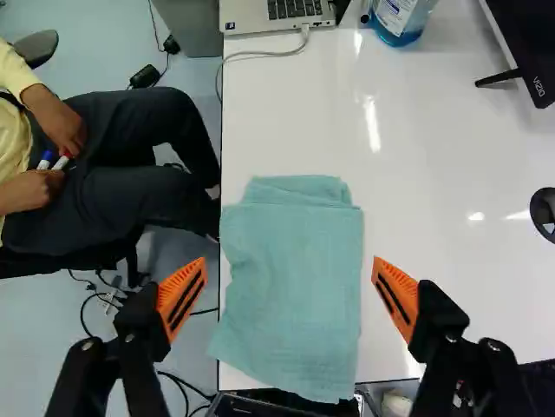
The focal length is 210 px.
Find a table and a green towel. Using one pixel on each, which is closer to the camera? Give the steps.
Table: at (442, 183), depth ≈ 31.2 cm
Green towel: at (294, 281), depth ≈ 27.0 cm
Depths: 27.0 < 31.2
Closer: green towel
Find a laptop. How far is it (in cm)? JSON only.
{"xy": [273, 11], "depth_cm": 39.4}
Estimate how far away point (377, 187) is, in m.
0.31
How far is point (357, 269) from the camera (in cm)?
27.6
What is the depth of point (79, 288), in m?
1.05
